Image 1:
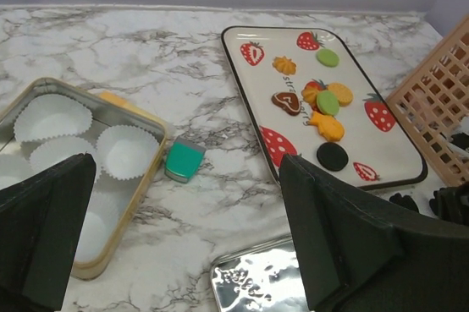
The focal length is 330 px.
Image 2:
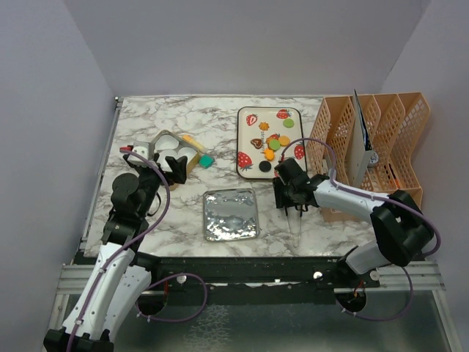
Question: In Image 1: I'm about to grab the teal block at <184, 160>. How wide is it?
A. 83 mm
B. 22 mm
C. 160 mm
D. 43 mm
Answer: D

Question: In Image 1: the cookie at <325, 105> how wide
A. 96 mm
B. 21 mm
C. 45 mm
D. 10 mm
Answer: C

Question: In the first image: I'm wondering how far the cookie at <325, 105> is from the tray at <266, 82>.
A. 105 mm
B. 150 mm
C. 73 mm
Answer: A

